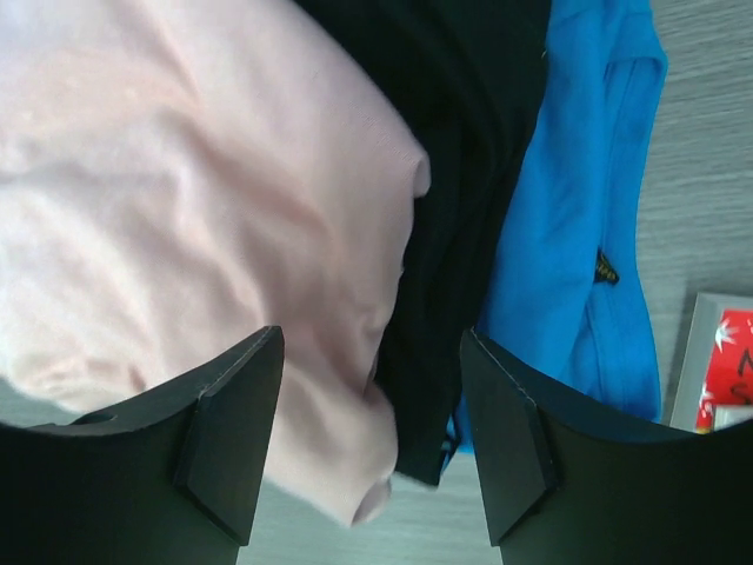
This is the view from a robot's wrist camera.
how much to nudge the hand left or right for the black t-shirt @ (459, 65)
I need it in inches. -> Right 1.1 in
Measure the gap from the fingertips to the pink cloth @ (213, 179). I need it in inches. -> 3.0 in
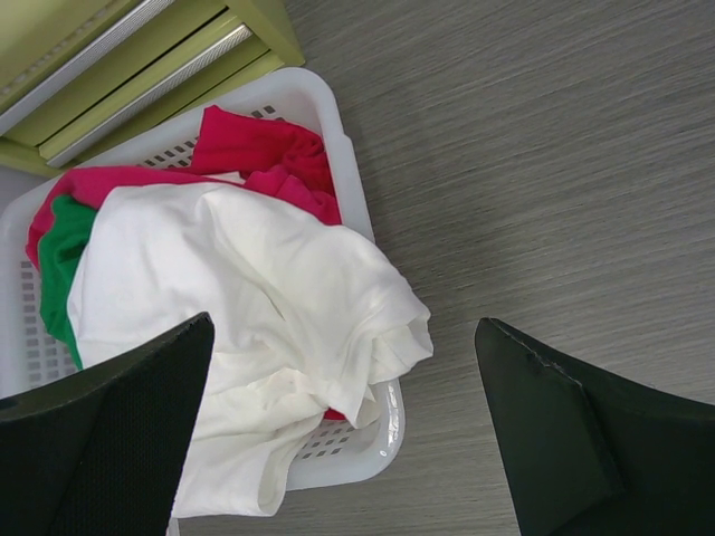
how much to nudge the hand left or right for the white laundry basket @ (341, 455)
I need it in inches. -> Left 0.3 in
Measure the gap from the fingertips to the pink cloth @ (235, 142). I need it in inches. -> 8.4 in
